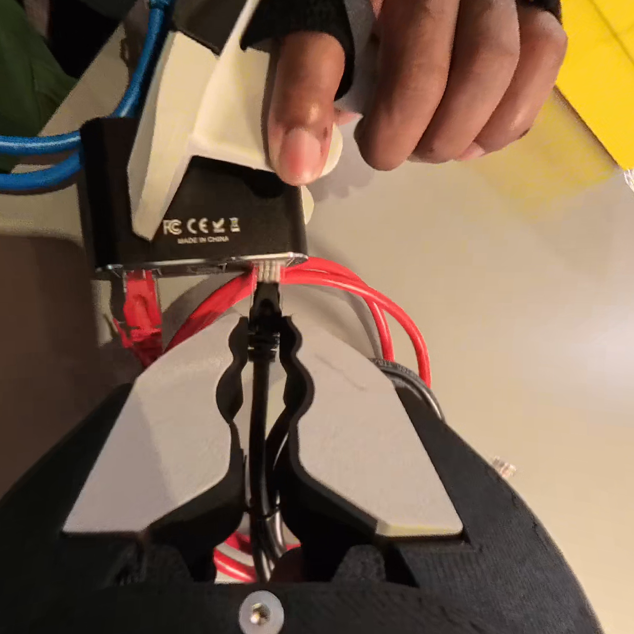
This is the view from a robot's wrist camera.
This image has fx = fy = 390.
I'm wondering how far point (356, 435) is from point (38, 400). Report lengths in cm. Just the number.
12.8

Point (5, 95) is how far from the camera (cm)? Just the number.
16.9

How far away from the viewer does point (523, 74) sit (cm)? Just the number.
14.8

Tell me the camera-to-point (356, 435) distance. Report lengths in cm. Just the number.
8.1

